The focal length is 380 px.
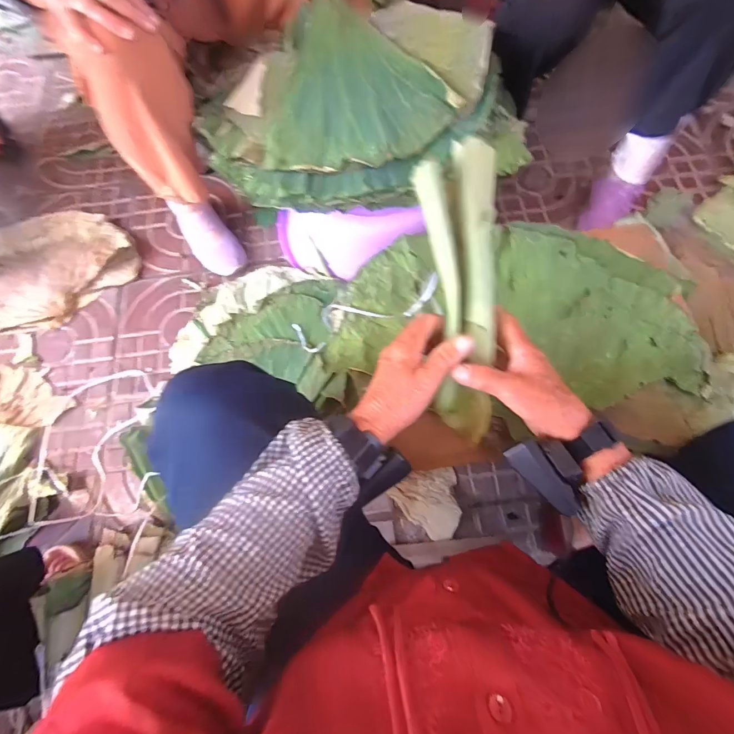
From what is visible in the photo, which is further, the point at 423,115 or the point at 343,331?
the point at 423,115

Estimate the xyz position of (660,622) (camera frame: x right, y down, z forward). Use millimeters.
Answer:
(227, 196, 287)

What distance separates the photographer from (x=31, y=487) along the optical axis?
80.1cm

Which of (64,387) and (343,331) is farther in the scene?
(64,387)

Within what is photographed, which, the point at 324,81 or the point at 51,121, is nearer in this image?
the point at 324,81

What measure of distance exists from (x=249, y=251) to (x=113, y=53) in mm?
462

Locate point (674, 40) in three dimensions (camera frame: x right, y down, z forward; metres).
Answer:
(0.511, -0.542, 0.593)

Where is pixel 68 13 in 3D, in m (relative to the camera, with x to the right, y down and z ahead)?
(-0.429, -0.511, 0.553)

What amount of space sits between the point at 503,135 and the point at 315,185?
1.239ft

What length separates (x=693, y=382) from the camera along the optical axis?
513 millimetres

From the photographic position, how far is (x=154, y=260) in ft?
3.245

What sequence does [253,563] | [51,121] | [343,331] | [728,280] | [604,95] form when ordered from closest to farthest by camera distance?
[253,563] → [343,331] → [728,280] → [604,95] → [51,121]

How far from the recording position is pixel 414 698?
20.9 centimetres

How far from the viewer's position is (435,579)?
0.313 meters

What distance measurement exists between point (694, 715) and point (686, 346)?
1.536ft

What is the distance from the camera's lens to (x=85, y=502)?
2.710 ft

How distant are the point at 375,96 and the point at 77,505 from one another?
998mm

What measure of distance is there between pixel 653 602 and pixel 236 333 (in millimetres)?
807

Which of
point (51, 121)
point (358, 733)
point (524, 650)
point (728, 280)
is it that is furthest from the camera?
point (51, 121)

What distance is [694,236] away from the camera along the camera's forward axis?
2.785 ft

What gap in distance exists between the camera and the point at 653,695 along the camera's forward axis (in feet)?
0.713

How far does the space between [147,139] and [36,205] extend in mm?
687

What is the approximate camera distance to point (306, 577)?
0.341 meters
